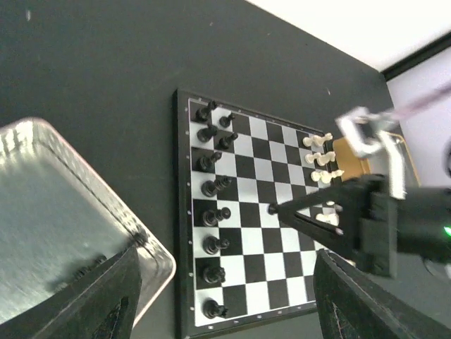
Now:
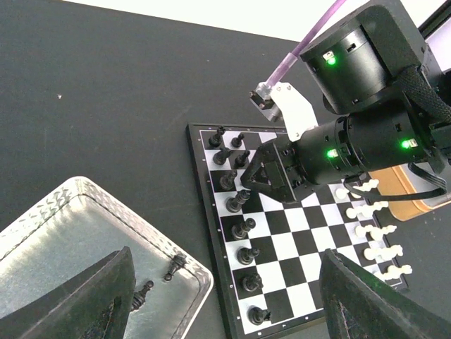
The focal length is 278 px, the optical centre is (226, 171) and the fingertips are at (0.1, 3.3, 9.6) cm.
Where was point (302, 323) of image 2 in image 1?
[254, 322]
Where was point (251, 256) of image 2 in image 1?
[218, 247]
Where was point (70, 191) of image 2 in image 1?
[25, 136]
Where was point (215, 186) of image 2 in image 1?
[194, 164]
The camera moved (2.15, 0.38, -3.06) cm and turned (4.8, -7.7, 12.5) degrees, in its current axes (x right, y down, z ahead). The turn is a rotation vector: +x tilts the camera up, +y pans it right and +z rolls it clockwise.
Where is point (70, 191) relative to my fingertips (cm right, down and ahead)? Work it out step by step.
Same point in image 1: (25, 136)
Lens distortion: small
With the camera's turn undone = (25, 136) rotated by (-4.8, 7.7, -12.5) degrees = (77, 198)
Disparity in x = 77 - 70 = 7 px, too small to triangulate
Estimated depth ≈ 27.7 cm
Right of the camera ≈ -15.7 cm
Down from the camera ≈ 2.0 cm
Offset = (right, down, depth) - fingertips = (-15.7, 2.0, 27.7) - (0.1, 3.3, 9.6) = (-15.8, -1.3, 18.1) cm
Between the fingers? no
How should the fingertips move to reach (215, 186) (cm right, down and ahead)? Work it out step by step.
Same point in image 1: (194, 164)
Lens distortion: small
With the camera's turn undone = (194, 164) rotated by (-4.8, 7.7, -12.5) degrees = (233, 190)
Disparity in x = 233 - 215 = 18 px
Pixels from centre = 233 - 226 = 7 px
Depth = (focal length · move right - pixels from centre · move ahead) / disparity = (278 · 2.15 - 7 · (-3.06)) / 18 = (597.7 - (-21.42)) / 18 = 619.12 / 18 = 34.4 cm
Right of the camera = (x - centre x) · depth / focal length = (215 - 226) · 34.4 / 278 = -1.4 cm
Down from the camera = (y - centre y) · depth / focal length = (186 - 171) · 34.4 / 278 = 1.9 cm
Offset = (right, down, depth) - fingertips = (-1.4, 1.9, 34.4) - (0.1, 3.3, 9.6) = (-1.5, -1.4, 24.8) cm
Between the fingers? no
